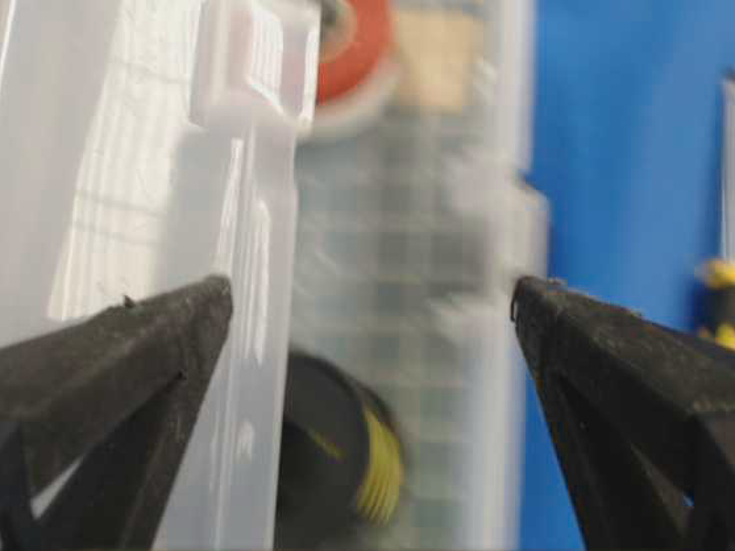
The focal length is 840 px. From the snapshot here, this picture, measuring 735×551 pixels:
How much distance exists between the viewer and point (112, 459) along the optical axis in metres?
0.133

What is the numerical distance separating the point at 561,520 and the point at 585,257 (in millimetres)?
112

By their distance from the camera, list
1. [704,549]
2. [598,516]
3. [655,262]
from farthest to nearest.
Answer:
1. [655,262]
2. [598,516]
3. [704,549]

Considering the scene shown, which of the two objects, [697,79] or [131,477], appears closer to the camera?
[131,477]

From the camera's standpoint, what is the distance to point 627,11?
0.393 meters

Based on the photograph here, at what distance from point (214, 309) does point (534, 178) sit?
0.253m

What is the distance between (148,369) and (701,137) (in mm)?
320

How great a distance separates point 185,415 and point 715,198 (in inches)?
11.72

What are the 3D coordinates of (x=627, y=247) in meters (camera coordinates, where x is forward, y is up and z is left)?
(0.368, 0.012, -0.114)

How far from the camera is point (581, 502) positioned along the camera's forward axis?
0.430 feet

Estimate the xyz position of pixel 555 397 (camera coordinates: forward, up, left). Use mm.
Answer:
(144, -21, -32)

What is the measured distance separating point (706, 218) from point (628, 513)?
27.3 cm

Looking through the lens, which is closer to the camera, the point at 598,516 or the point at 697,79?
the point at 598,516

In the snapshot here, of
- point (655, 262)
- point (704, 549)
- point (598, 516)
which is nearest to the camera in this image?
point (704, 549)

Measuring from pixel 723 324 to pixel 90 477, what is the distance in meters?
0.296

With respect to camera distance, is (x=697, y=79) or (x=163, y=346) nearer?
(x=163, y=346)

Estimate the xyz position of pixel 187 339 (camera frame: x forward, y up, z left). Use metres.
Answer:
(0.140, -0.011, 0.030)

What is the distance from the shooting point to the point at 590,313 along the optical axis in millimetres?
136

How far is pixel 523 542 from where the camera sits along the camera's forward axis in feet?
1.131

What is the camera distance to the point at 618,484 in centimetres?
12.9

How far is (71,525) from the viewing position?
0.409ft

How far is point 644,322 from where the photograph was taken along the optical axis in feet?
0.428

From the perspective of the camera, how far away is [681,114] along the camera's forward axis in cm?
37.8
